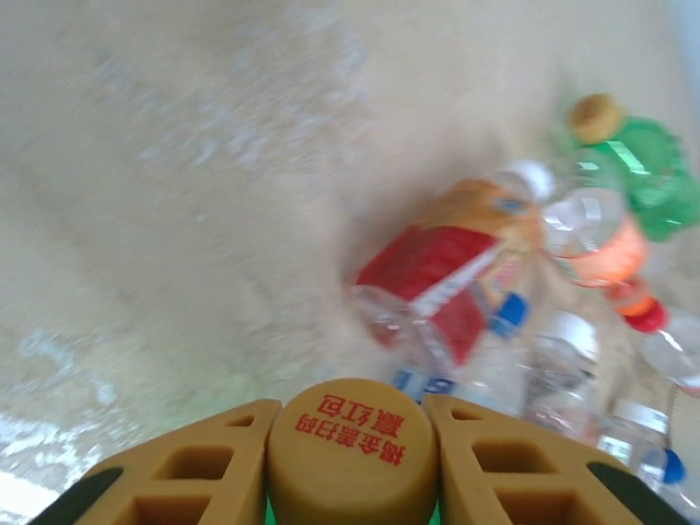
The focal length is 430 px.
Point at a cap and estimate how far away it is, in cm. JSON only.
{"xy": [511, 316], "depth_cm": 24.0}
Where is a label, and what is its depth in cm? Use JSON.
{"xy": [618, 259], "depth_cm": 27.3}
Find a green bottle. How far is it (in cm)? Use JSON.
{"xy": [645, 152], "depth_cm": 29.0}
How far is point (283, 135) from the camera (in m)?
0.195
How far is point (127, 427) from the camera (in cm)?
16.8
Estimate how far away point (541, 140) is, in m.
0.309
